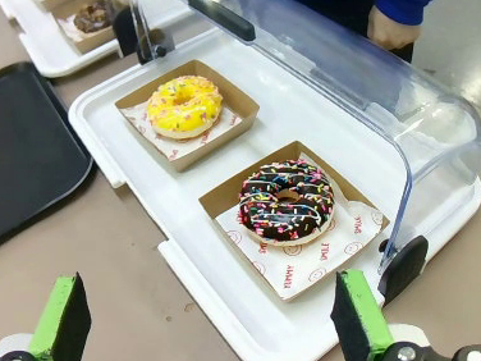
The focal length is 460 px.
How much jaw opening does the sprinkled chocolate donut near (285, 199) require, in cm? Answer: 8.9
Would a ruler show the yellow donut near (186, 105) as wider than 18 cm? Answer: no
